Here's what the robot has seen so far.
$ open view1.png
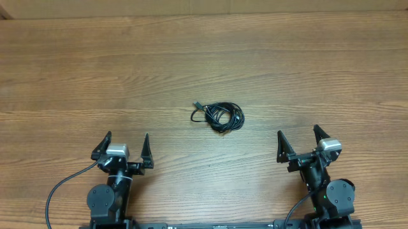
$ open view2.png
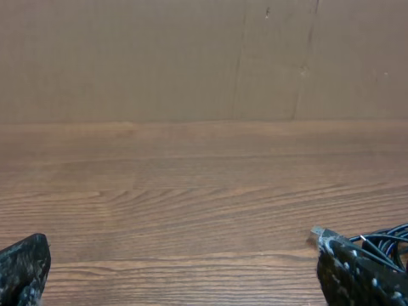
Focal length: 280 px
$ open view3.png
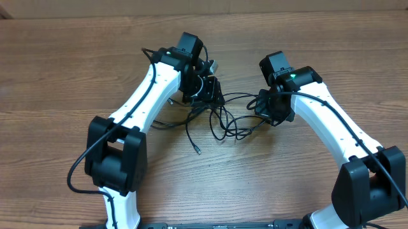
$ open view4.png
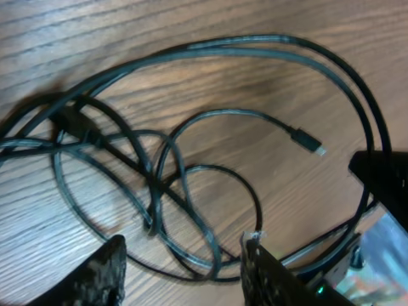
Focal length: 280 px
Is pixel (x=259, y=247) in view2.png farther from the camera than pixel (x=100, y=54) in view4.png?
Yes

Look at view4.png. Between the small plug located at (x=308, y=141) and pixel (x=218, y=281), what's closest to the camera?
The small plug located at (x=308, y=141)

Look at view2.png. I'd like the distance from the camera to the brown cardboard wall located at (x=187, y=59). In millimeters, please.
567 mm

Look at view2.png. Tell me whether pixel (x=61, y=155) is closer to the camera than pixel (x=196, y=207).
No

